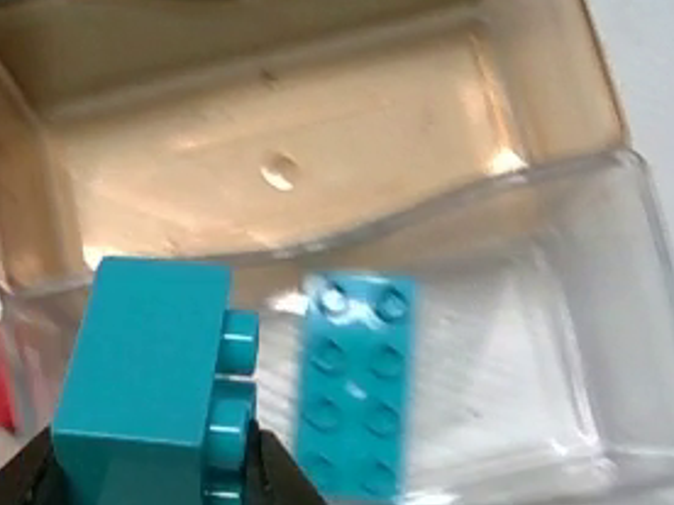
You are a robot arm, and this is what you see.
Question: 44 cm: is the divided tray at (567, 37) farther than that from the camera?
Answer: no

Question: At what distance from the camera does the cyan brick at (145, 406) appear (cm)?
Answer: 11.9 cm

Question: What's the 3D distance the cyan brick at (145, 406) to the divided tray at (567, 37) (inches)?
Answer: 7.3 in

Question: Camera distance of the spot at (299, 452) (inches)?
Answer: 10.4 in

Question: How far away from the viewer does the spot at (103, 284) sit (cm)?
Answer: 13.4 cm

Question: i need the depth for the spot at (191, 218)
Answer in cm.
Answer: 30.5 cm

